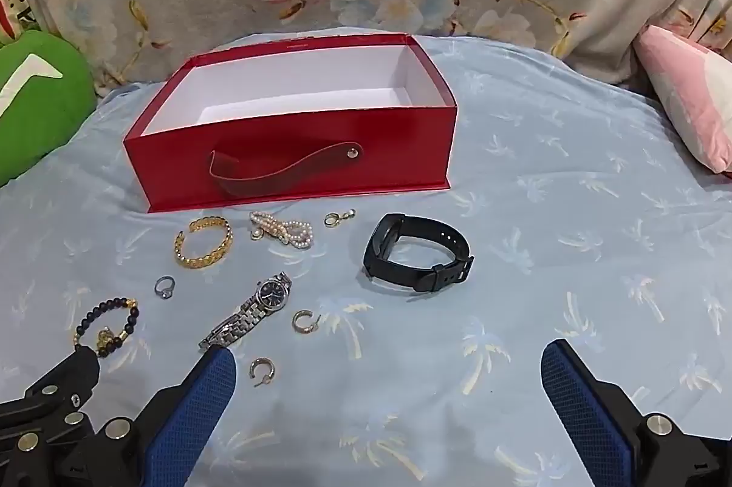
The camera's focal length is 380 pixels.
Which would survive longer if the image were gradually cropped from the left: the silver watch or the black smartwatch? The black smartwatch
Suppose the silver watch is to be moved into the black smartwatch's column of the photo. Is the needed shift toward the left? No
